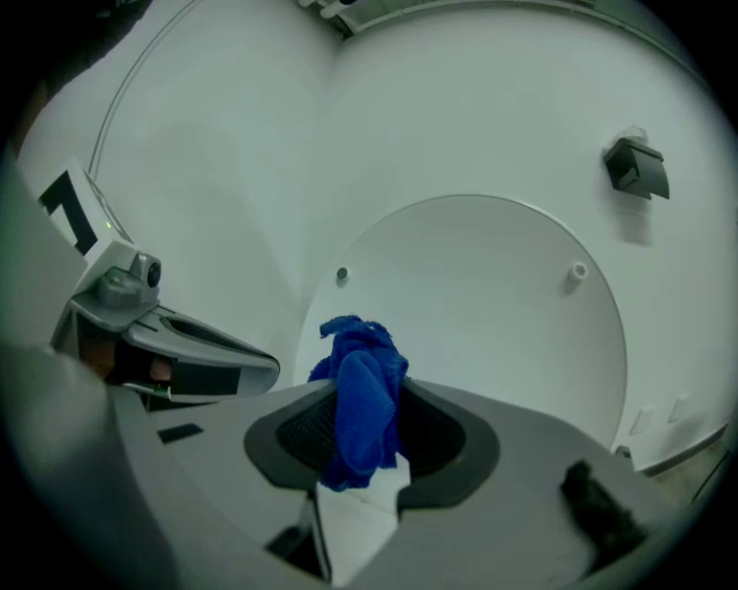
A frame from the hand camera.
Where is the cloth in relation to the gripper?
The cloth is at the gripper's tip, between its dark-edged jaws.
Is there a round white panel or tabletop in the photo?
Yes, a large round white surface is visible.
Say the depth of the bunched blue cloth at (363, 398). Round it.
Approximately 3 inches.
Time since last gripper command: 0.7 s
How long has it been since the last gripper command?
It has been 0.7 s since the last gripper command.
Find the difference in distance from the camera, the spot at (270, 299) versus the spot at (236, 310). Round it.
The spot at (270, 299) sits 4 inches further back.
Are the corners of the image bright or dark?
The corners are dark, as the wide-angle view fades to black around the edges.
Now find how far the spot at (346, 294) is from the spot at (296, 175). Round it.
About 27 inches.
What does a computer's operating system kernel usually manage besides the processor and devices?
Memory
